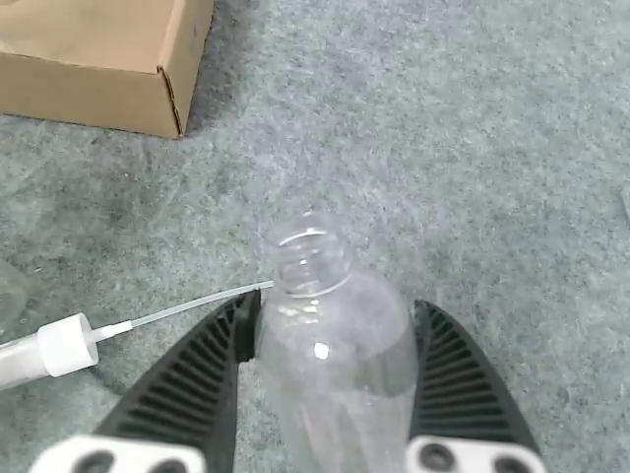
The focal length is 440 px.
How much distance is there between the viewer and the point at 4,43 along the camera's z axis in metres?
0.24

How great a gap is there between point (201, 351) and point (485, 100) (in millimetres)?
248

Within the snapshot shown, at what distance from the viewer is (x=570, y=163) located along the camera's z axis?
27.6 cm

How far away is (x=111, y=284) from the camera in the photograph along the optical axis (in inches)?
8.22

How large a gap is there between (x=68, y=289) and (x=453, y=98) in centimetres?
23.8

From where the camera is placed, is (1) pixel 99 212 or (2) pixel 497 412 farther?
(1) pixel 99 212

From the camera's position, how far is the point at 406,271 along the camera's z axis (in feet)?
0.77

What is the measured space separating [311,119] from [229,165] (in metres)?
0.06

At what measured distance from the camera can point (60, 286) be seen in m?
0.20

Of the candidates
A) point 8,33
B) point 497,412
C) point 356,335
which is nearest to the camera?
point 497,412

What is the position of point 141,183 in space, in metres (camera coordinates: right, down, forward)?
(-0.094, -0.027, 0.227)

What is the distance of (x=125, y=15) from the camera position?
26.3cm

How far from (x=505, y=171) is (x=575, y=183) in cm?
4.5

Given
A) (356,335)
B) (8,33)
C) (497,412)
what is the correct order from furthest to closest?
(8,33), (356,335), (497,412)

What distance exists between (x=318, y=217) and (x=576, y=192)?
0.524ft

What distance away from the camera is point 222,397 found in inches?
3.68

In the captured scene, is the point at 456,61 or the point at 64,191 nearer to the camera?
the point at 64,191

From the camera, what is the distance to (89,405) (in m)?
0.19

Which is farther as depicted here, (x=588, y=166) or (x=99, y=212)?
(x=588, y=166)

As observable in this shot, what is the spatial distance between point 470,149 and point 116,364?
0.724 ft

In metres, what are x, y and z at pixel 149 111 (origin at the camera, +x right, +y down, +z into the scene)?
(-0.085, -0.061, 0.215)

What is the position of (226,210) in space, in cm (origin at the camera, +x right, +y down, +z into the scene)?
(-5.1, -1.4, 23.0)

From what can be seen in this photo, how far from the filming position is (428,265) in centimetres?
23.7
